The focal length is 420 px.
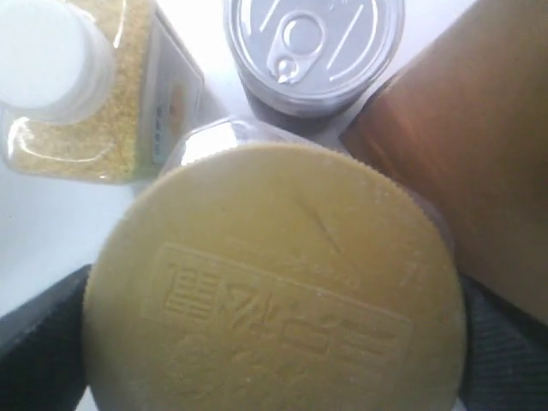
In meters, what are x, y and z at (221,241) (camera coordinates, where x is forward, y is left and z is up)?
(0.099, 0.012, -0.013)

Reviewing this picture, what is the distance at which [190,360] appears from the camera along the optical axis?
0.327 feet

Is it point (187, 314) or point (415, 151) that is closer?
point (187, 314)

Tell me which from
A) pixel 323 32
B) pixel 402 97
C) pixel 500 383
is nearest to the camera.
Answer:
pixel 500 383

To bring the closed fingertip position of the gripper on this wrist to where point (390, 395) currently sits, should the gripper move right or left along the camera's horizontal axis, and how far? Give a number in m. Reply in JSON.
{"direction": "right", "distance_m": 0.028}

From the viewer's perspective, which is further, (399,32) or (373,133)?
(373,133)

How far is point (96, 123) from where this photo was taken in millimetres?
167

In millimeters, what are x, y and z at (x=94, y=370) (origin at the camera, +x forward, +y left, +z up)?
(99, 41, -43)

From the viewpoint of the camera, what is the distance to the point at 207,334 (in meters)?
0.10

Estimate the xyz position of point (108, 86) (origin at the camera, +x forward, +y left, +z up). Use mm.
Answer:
(155, 60, 37)

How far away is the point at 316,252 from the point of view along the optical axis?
9.9cm

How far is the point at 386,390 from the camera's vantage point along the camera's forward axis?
3.96 inches

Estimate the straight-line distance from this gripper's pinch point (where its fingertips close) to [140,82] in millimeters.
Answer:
102

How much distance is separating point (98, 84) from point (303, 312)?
10.7 centimetres

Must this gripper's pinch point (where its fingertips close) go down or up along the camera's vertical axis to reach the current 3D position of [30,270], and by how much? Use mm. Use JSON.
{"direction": "down", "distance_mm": 25}

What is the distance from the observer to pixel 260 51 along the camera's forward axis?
176 mm

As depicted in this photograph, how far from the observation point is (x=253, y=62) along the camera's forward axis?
17.5cm

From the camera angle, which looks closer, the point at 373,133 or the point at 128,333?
the point at 128,333

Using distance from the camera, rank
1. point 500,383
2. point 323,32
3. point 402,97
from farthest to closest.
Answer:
point 323,32 > point 402,97 > point 500,383

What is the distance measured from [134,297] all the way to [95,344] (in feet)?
0.05

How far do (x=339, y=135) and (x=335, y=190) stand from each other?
190 mm

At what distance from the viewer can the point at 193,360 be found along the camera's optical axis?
100mm

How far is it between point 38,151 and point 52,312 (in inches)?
3.84

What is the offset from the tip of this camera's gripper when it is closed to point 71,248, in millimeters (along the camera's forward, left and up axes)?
(174, 139, -11)

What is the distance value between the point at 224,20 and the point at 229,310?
4.87 inches

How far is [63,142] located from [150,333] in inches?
3.91

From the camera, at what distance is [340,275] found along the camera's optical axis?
100mm
